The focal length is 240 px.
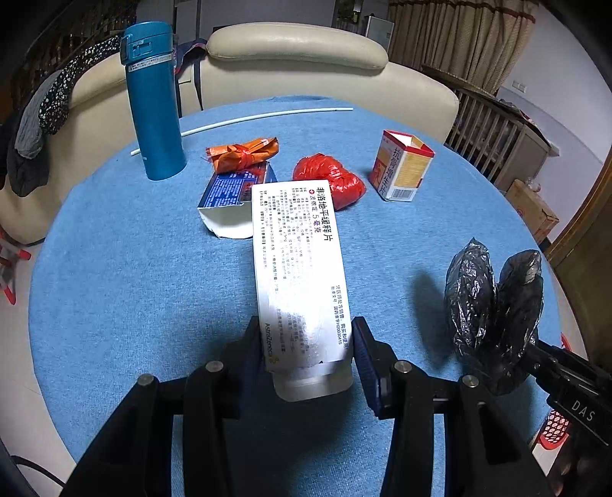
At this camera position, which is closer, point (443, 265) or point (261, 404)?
point (261, 404)

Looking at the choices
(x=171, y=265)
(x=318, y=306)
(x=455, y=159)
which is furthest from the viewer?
(x=455, y=159)

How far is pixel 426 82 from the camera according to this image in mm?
536

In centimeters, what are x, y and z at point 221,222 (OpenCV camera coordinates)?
(-7.3, -3.3, 19.2)

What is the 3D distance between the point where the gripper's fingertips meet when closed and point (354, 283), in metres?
0.080

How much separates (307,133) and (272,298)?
37.4cm

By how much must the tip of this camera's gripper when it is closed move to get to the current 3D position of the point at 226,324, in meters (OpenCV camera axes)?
(-0.058, 0.012, 0.032)

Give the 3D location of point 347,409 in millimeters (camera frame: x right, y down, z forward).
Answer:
(28, 100, 134)

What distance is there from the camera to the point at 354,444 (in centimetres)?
11.8

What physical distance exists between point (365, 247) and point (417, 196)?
148 mm

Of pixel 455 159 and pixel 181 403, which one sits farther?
pixel 455 159

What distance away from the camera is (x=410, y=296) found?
0.195 m

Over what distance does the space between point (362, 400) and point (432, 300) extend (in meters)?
0.114

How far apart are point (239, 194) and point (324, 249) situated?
0.360ft

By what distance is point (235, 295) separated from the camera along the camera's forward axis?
17.8cm

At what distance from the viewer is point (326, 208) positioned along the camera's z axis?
0.417 feet

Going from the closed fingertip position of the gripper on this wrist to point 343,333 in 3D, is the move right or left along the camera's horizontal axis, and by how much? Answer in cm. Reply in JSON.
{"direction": "right", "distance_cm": 1.9}

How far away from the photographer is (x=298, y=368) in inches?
4.28

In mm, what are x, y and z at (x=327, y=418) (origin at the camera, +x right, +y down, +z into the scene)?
(14, 103, 129)

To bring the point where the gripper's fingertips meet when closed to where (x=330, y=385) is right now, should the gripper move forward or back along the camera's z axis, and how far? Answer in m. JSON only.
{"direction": "back", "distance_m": 0.019}

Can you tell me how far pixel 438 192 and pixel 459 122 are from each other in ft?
6.705

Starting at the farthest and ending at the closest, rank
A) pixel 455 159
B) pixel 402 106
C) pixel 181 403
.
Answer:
pixel 402 106 → pixel 455 159 → pixel 181 403

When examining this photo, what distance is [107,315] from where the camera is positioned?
0.146 m

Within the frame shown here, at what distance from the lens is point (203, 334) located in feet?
0.510

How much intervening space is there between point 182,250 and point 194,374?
158 mm

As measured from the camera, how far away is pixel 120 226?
20.8 centimetres
